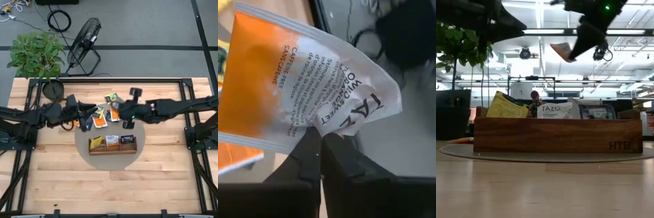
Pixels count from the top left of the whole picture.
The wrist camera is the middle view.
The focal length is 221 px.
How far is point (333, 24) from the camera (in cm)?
192.4
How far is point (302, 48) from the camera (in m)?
0.09
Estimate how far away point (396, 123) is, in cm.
206.3
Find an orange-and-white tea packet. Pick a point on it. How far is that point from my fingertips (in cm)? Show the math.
Where the fingertips would meet: pixel (318, 137), depth ≈ 10.9 cm
Orange-and-white tea packet: pixel (285, 78), depth ≈ 9.7 cm
Ahead = object depth − fingertip depth = 9.7 − 10.9 = -1.2 cm
Right of the fingertips ≈ -1.6 cm
Down from the fingertips ≈ -2.8 cm
Total distance = √(ahead² + right² + down²) = √((-1.2)² + (-1.6)² + (-2.8)²) = 3.4 cm
